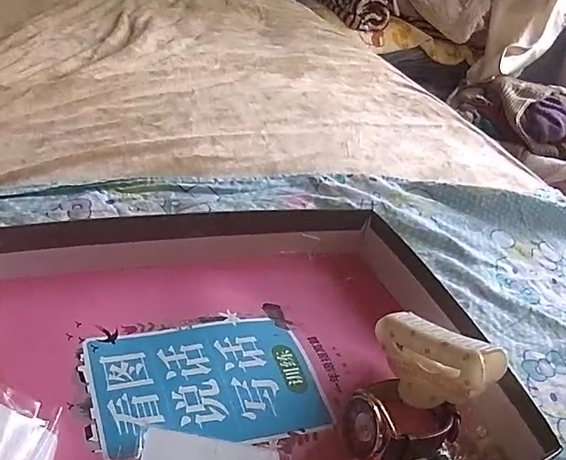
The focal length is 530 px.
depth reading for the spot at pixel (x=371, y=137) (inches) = 25.4
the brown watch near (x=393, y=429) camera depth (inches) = 9.0
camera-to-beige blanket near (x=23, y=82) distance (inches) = 22.8
